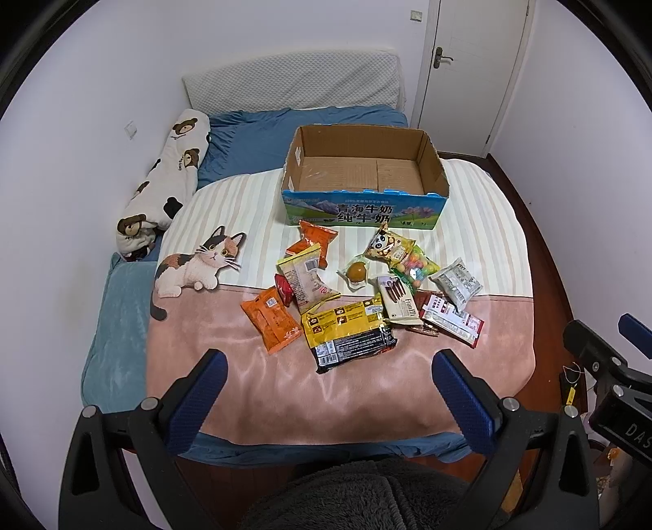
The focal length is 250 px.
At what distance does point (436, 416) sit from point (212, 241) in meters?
0.562

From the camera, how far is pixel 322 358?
1.335 feet

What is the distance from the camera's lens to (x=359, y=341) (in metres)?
0.403

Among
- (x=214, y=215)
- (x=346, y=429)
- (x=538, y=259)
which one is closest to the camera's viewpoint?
(x=346, y=429)

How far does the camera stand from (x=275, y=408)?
380 mm

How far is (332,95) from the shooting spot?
4.319 ft

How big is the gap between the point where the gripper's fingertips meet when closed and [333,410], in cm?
31.4

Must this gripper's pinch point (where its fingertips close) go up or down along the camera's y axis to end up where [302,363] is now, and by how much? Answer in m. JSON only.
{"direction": "down", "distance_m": 0.115}

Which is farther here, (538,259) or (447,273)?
(538,259)

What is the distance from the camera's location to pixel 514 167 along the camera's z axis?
1466mm

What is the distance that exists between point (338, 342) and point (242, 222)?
1.057 ft

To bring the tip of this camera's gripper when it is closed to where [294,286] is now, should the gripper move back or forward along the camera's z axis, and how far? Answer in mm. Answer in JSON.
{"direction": "forward", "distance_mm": 300}

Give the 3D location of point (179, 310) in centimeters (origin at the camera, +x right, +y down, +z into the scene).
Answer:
(-29.5, 6.7, 43.1)

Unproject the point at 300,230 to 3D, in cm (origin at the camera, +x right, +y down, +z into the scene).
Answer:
(-5.4, -9.6, 50.1)

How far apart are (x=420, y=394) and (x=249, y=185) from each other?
58.1cm

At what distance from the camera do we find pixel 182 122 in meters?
1.102

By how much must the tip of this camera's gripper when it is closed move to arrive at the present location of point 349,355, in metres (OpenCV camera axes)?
(0.036, 0.096, 0.269)

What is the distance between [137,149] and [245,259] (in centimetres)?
107.0

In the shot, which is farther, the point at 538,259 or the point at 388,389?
the point at 538,259

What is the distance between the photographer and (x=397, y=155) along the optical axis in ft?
1.876

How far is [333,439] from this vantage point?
37.6cm

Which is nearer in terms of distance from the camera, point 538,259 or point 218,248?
point 218,248

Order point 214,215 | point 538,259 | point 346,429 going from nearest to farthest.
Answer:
point 346,429
point 214,215
point 538,259

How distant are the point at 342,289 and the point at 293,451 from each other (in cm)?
41.9

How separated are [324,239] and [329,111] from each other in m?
1.316

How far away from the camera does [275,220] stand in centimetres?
51.1

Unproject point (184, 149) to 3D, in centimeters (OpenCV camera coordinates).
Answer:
(-75.9, -67.7, 104.2)
